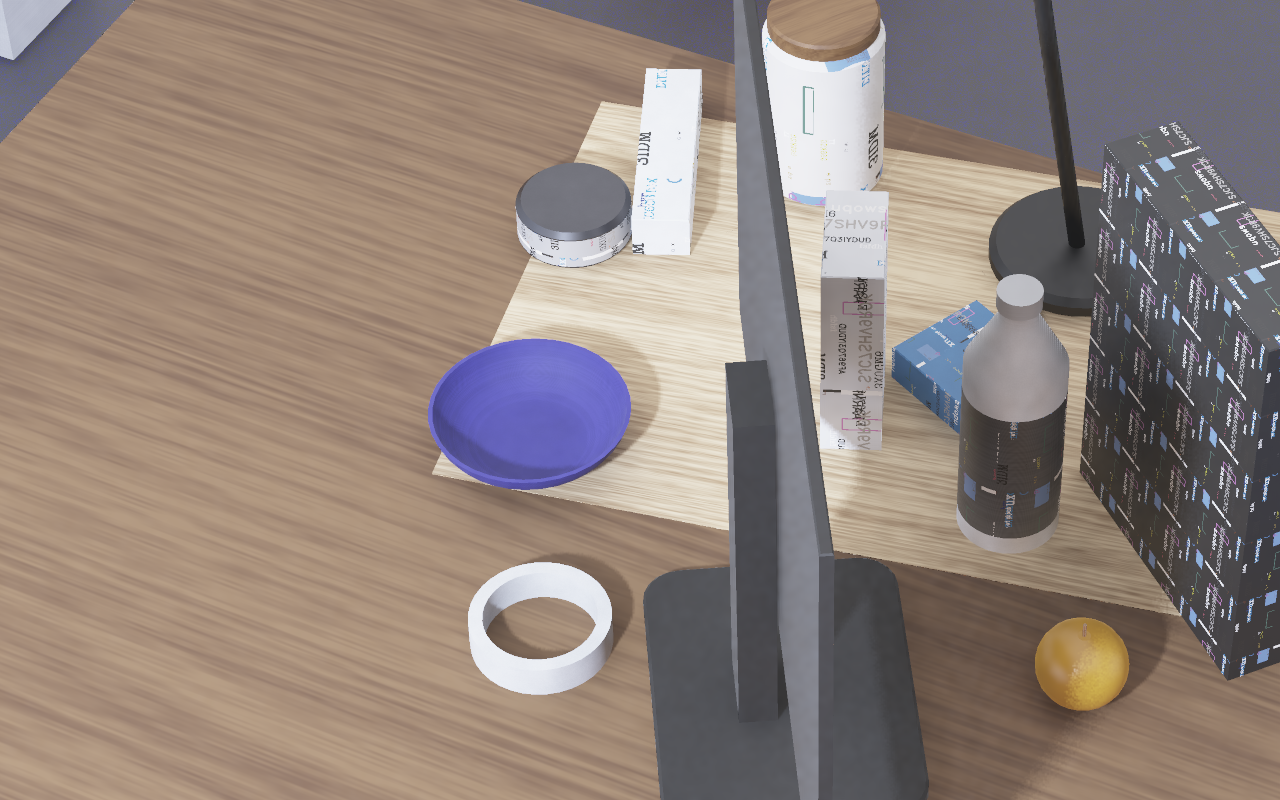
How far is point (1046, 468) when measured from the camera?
2.377m

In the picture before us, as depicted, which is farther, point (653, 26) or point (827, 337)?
point (653, 26)

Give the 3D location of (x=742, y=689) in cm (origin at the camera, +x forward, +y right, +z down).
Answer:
(229.3, 6.5, 18.4)

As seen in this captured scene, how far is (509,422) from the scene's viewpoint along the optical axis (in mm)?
2523

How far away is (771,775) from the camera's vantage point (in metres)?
2.285

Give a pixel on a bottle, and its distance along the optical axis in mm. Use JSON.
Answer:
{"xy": [1012, 424], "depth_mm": 2338}

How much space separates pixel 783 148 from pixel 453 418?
1.098 feet

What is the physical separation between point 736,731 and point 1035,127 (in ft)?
5.319

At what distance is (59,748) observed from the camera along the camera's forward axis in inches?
91.86

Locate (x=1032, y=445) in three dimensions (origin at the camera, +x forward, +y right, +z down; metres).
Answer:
(2.354, 0.256, 0.030)

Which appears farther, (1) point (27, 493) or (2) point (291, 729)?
(1) point (27, 493)

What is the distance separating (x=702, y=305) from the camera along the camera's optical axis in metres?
2.607

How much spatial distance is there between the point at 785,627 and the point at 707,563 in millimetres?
245

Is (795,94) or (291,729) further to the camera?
(795,94)

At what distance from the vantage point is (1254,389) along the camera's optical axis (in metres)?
2.164

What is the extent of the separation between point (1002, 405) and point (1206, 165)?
20.8cm

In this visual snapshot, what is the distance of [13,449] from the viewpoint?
252.7cm

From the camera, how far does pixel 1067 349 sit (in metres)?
2.562
